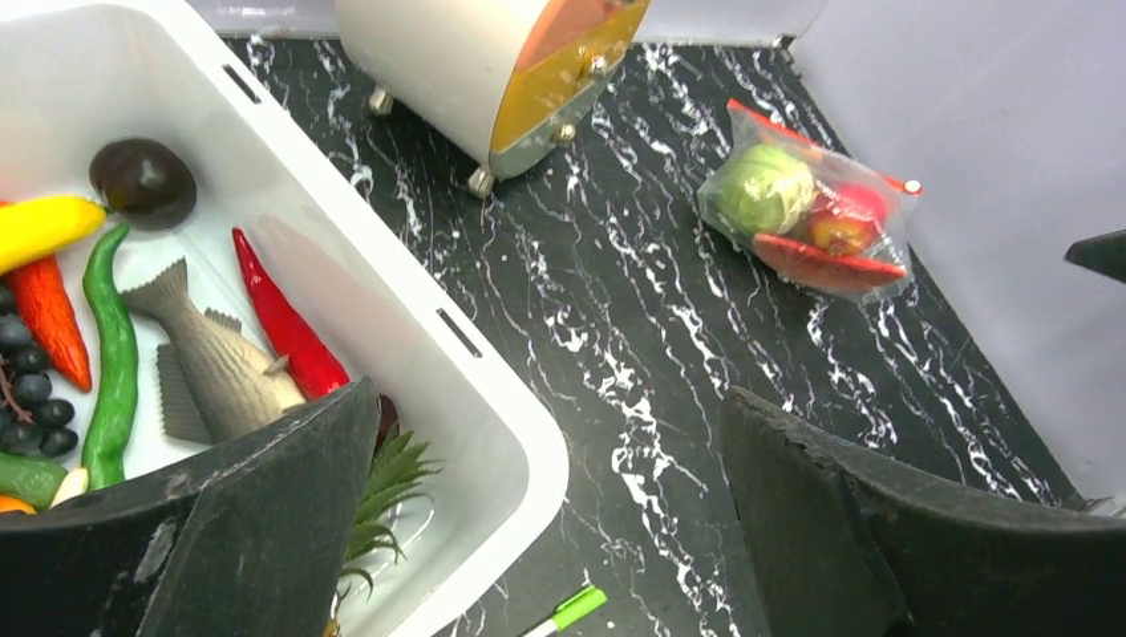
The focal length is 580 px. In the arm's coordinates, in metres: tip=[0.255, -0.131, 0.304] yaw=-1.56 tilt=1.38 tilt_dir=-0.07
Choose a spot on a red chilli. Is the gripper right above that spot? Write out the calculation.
Red chilli: pixel (318, 372)
Where the gripper would land: (403, 539)
Gap right in the image ≈ -0.073 m
Gap up in the image ≈ 0.096 m
Image right, in the arm's axes = (cos(yaw), sin(yaw)) = (cos(-1.56), sin(-1.56)) = (0.011, -1.000)
Image up, in the arm's axes = (-sin(yaw), cos(yaw)) = (1.000, 0.011)
Move = gap right × image right + gap up × image up = -0.073 × (0.011, -1.000) + 0.096 × (1.000, 0.011) = (0.095, 0.074) m
Goal = tip + move = (0.255, -0.131) + (0.095, 0.074) = (0.350, -0.057) m
Length of the move = √(0.095² + 0.074²) = 0.120 m
Lined up (within 0.02 m)? 0.120 ≥ 0.02, so no
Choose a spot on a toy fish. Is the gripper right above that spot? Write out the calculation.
Toy fish: pixel (229, 388)
Where the gripper would land: (403, 539)
Gap right in the image ≈ -0.125 m
Gap up in the image ≈ 0.083 m
Image right, in the arm's axes = (cos(yaw), sin(yaw)) = (cos(-1.56), sin(-1.56)) = (0.011, -1.000)
Image up, in the arm's axes = (-sin(yaw), cos(yaw)) = (1.000, 0.011)
Move = gap right × image right + gap up × image up = -0.125 × (0.011, -1.000) + 0.083 × (1.000, 0.011) = (0.082, 0.126) m
Goal = tip + move = (0.255, -0.131) + (0.082, 0.126) = (0.337, -0.005) m
Length of the move = √(0.082² + 0.126²) = 0.150 m
Lined up (within 0.02 m)? 0.150 ≥ 0.02, so no
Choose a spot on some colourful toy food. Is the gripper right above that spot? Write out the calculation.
Colourful toy food: pixel (142, 179)
Where the gripper would land: (403, 539)
Gap right in the image ≈ -0.212 m
Gap up in the image ≈ 0.219 m
Image right, in the arm's axes = (cos(yaw), sin(yaw)) = (cos(-1.56), sin(-1.56)) = (0.011, -1.000)
Image up, in the arm's axes = (-sin(yaw), cos(yaw)) = (1.000, 0.011)
Move = gap right × image right + gap up × image up = -0.212 × (0.011, -1.000) + 0.219 × (1.000, 0.011) = (0.217, 0.214) m
Goal = tip + move = (0.255, -0.131) + (0.217, 0.214) = (0.472, 0.083) m
Length of the move = √(0.217² + 0.214²) = 0.305 m
Lined up (within 0.02 m)? 0.305 ≥ 0.02, so no
